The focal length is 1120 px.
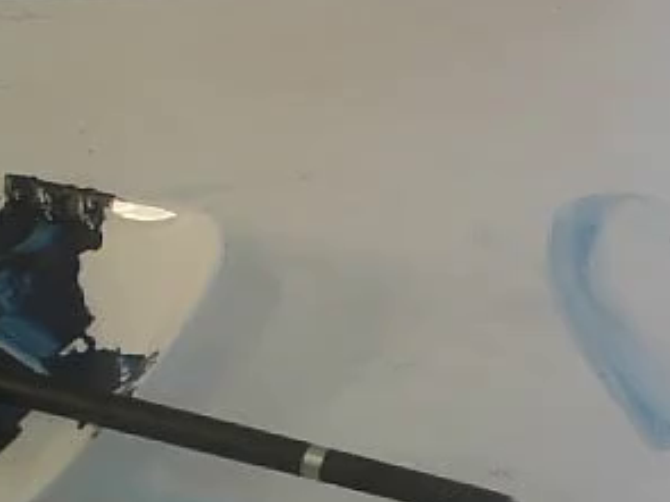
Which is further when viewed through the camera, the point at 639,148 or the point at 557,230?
the point at 639,148

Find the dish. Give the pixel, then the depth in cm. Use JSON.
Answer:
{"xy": [160, 273], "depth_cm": 42.9}

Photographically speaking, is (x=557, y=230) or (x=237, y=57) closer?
(x=557, y=230)

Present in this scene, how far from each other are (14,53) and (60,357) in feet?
1.014

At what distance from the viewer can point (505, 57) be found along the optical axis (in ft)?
2.034

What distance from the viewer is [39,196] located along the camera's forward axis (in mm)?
478

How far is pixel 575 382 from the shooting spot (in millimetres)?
388

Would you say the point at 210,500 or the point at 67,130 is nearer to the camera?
the point at 210,500

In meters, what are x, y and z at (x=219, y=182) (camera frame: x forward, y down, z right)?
(0.516, -0.031, -0.054)

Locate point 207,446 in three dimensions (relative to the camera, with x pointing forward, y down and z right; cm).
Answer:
(32.5, 5.7, -3.7)

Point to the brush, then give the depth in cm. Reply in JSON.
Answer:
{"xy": [169, 421], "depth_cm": 33.1}

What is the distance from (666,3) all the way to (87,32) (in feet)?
1.133

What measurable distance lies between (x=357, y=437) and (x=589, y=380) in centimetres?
8.5

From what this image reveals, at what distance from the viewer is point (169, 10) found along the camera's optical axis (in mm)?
703

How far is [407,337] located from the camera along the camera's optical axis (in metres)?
0.413

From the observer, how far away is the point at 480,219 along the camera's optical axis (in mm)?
481

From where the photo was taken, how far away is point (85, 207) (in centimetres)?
46.6

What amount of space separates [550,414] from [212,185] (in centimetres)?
20.8

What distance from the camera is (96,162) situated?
0.538m
